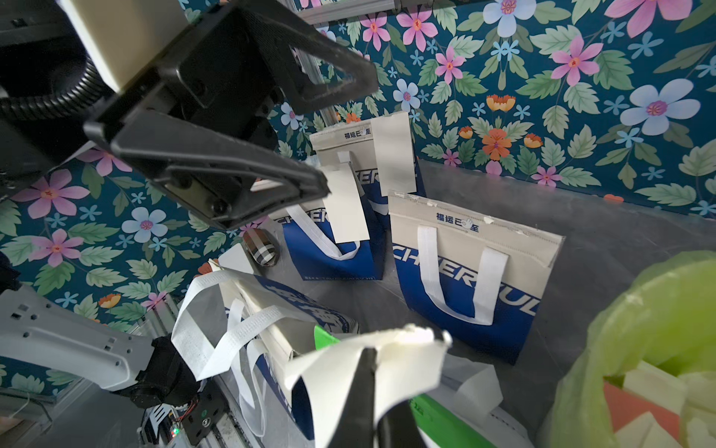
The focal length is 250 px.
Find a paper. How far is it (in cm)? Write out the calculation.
Location: (341, 202)
Edge pixels: (333, 165), (352, 242)
Apparent size = √((352 - 333)² + (242 - 165)²) = 79 px
True size ≈ 13.8 cm
Depth = focal length · true size / apparent size = 250 · 13.8 / 79 = 43.7 cm
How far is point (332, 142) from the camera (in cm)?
48.9
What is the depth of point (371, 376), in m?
0.079
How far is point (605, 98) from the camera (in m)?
0.451
